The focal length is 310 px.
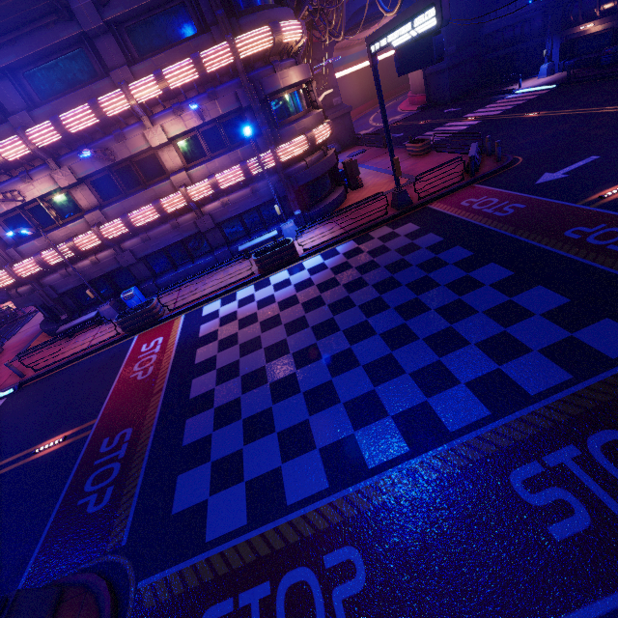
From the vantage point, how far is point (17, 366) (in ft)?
58.2

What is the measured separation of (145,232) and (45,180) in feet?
15.9

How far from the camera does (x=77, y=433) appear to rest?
10859 millimetres

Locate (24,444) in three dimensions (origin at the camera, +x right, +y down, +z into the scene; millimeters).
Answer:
(-10548, 5032, 11461)

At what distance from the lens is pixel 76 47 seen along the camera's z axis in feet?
45.2

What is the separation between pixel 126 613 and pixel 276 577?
3032 millimetres

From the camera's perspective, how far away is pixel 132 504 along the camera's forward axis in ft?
25.1

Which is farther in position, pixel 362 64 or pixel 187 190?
pixel 362 64

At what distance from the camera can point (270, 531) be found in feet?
19.7

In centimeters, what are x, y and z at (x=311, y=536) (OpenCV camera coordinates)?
(4, 419, 570)

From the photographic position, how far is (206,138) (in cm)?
1659

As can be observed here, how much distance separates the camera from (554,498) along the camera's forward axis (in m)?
4.91

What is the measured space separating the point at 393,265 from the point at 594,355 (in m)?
6.94

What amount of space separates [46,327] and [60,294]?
298 centimetres

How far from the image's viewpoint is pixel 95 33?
44.1ft

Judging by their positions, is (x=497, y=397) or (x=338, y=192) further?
(x=338, y=192)

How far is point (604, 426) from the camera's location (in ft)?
17.9

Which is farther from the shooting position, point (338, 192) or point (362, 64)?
point (362, 64)

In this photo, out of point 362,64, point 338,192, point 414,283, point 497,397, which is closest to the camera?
point 497,397

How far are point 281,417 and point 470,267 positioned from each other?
308 inches

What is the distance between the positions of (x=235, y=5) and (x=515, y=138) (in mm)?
17237

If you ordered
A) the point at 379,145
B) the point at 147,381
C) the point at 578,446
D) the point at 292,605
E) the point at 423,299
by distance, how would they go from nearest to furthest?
the point at 292,605 < the point at 578,446 < the point at 423,299 < the point at 147,381 < the point at 379,145

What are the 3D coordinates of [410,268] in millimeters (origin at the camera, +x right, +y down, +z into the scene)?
(3838, -1510, 11641)
